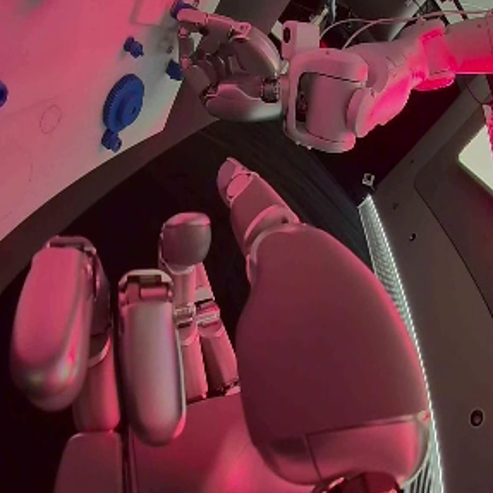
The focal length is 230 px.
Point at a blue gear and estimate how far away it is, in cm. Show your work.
Location: (122, 105)
Edges: (111, 129), (137, 77)
Apparent size = √((137 − 111)² + (129 − 77)²) = 58 px
Real size ≈ 5.7 cm
Distance from the camera = focal length × real size / apparent size = 230 × 5.7 / 58 = 22.6 cm
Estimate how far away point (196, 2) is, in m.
0.215
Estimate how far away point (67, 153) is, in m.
0.197
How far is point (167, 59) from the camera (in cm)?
26.2
